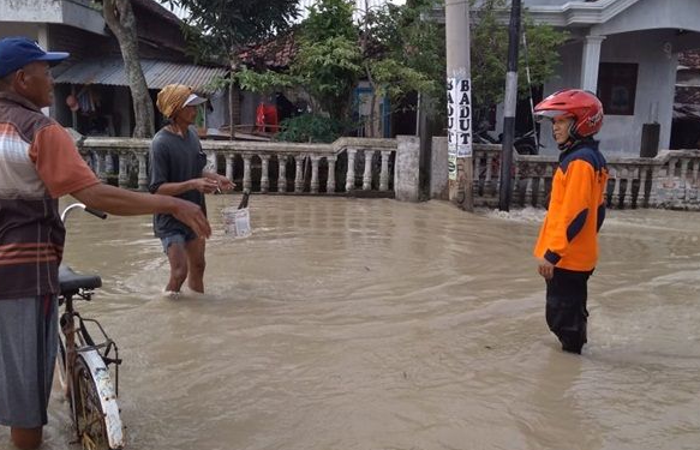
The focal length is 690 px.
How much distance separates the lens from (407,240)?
794 centimetres

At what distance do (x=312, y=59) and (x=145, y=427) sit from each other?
312 inches

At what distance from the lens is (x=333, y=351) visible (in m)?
4.54

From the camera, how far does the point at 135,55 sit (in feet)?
41.1

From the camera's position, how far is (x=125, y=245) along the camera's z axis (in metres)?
7.36

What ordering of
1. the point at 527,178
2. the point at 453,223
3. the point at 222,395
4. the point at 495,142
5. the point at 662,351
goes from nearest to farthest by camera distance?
1. the point at 222,395
2. the point at 662,351
3. the point at 453,223
4. the point at 527,178
5. the point at 495,142

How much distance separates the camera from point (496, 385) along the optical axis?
4.08 m

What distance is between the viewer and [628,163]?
11.0m

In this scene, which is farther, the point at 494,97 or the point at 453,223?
the point at 494,97

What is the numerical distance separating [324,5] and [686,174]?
6.43 meters

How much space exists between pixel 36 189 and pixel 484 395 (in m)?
2.58

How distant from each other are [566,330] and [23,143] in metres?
3.34

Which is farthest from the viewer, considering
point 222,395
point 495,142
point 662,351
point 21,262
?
point 495,142

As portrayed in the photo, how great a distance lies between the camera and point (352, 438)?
3.40m

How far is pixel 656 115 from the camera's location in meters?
15.3

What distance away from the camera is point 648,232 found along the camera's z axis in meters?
9.35

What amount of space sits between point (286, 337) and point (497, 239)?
13.7 feet

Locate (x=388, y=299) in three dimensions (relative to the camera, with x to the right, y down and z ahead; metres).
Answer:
(0.32, 0.62, 5.73)

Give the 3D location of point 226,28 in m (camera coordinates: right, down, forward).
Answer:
(-2.12, -3.38, 11.84)

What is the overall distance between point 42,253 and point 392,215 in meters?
6.68

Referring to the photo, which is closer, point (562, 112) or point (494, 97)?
point (562, 112)

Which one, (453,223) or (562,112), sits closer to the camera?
(562,112)

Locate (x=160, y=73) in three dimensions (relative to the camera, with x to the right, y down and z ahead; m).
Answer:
(-3.99, -3.19, 14.54)
